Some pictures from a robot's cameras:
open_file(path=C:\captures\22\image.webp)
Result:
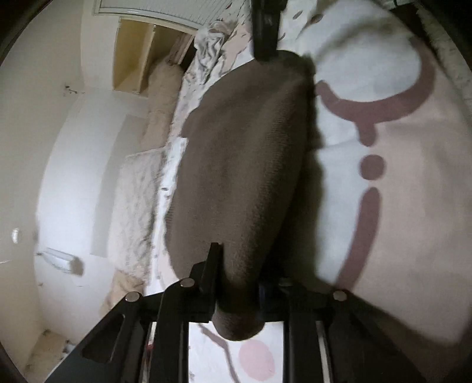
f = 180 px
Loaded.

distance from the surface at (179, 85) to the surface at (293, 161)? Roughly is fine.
Around 1192 mm.
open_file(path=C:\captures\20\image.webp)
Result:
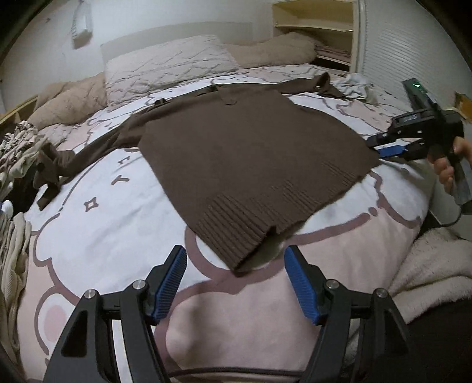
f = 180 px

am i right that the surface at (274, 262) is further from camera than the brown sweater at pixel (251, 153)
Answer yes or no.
No.
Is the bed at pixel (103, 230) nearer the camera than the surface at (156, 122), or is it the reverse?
The bed at pixel (103, 230).
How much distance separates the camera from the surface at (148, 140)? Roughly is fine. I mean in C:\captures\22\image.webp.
Around 938 mm.
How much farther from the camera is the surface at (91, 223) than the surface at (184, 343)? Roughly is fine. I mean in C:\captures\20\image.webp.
Around 85 mm.
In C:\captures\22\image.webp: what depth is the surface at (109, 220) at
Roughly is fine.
Around 1056 mm.
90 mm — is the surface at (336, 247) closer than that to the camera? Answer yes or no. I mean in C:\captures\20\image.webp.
No.
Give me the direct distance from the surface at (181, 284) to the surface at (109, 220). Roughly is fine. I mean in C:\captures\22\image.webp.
Around 1315 mm.
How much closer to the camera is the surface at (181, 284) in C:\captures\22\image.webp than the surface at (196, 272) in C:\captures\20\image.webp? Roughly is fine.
67 mm.
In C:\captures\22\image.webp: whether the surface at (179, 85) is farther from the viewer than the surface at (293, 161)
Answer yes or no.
Yes.
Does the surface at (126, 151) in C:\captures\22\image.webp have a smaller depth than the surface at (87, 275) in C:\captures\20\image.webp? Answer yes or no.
No.
